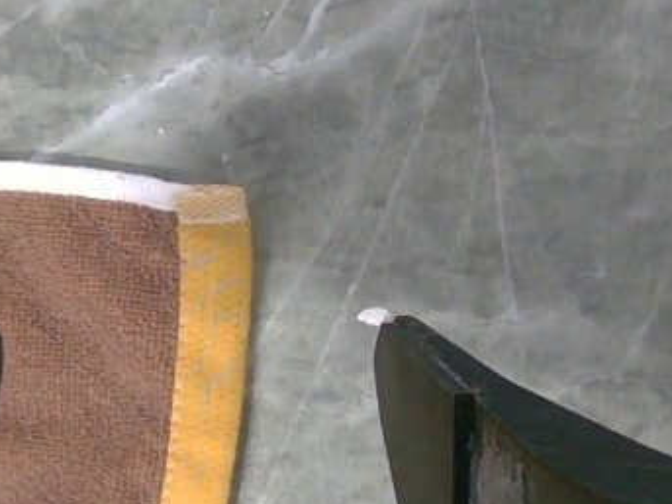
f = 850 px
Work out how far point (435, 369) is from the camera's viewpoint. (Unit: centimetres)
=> roughly 11.1 cm
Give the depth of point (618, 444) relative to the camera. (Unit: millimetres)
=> roughly 91 mm
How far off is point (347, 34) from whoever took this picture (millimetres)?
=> roughly 170 mm
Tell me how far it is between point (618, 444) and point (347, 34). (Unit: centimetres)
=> roughly 10.5 cm
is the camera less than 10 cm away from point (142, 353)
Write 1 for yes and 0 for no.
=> 0
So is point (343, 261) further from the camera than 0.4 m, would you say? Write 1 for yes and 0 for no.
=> 0
